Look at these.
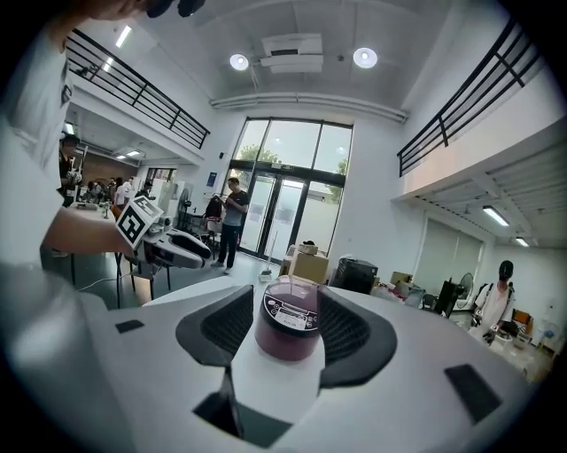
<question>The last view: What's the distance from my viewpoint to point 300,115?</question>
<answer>3.49 meters</answer>
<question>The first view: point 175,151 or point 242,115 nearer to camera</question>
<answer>point 175,151</answer>
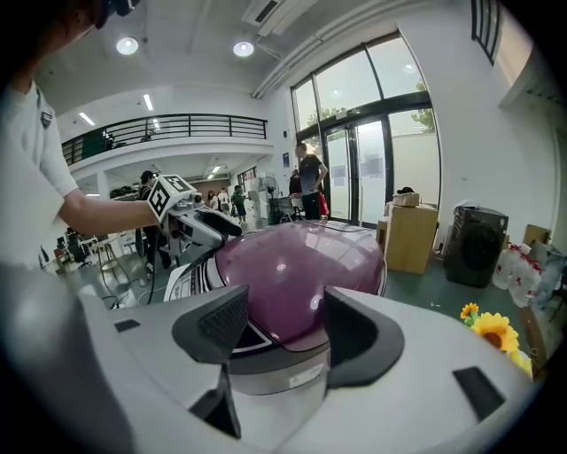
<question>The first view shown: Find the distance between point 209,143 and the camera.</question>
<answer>3.95 meters</answer>
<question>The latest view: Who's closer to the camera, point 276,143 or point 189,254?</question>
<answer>point 189,254</answer>
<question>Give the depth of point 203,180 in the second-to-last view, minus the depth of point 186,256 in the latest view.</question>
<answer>1.61 meters</answer>
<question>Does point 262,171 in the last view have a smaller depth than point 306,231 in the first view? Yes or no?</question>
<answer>no</answer>
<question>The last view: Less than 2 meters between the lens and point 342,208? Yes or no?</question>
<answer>no</answer>
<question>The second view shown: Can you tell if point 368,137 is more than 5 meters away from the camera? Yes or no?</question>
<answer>no</answer>
